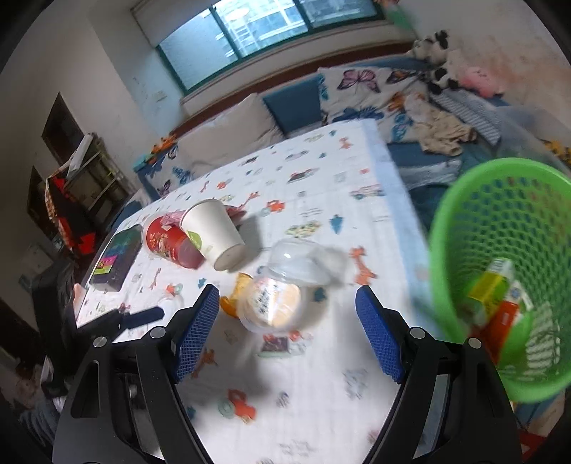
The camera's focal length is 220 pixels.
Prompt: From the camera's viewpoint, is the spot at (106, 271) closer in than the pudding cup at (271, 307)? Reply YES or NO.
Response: NO

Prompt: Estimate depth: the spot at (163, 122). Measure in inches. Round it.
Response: 58 in, roughly.

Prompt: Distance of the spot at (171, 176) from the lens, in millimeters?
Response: Depth: 1317 mm.

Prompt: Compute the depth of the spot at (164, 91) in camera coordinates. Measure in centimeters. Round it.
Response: Close to 147 cm.

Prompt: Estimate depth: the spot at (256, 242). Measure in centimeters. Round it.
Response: The camera is 32 cm from the spot at (256, 242).

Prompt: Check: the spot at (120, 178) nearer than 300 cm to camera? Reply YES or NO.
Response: YES

